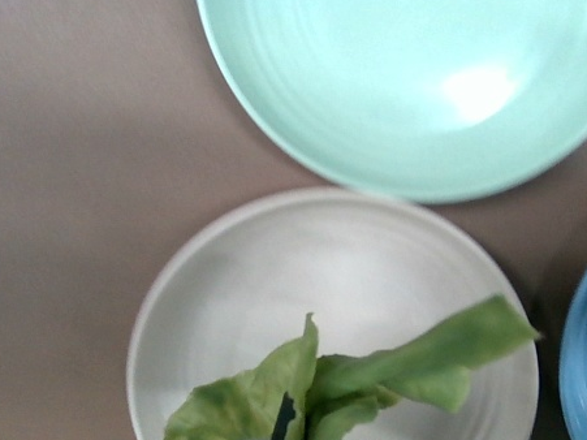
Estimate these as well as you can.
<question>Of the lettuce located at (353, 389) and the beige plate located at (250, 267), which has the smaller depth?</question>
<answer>the lettuce</answer>
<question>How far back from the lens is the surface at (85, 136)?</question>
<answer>about 10.2 in</answer>
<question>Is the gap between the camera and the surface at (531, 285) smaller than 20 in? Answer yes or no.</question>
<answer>yes</answer>
